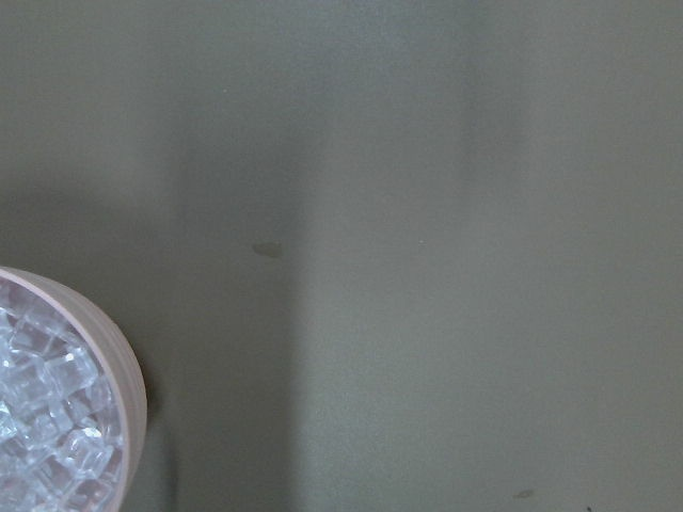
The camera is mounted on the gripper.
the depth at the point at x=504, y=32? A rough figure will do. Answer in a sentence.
The distance between the lens and the point at x=504, y=32 is 13 in.

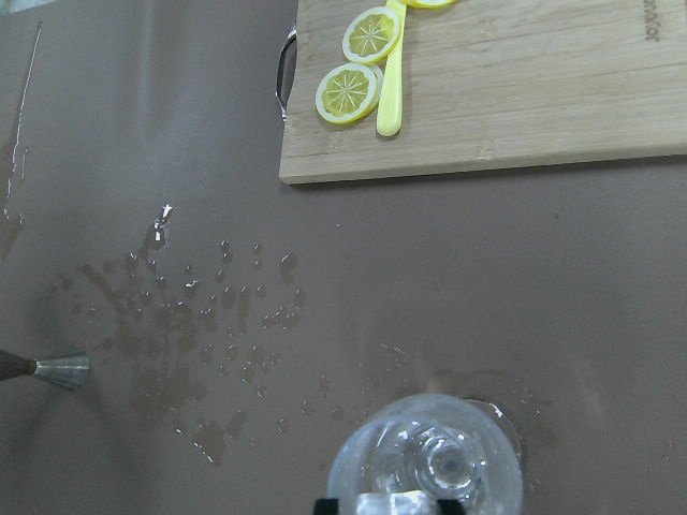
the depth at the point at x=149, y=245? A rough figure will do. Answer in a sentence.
The distance between the lens and the point at x=149, y=245 is 20 in.

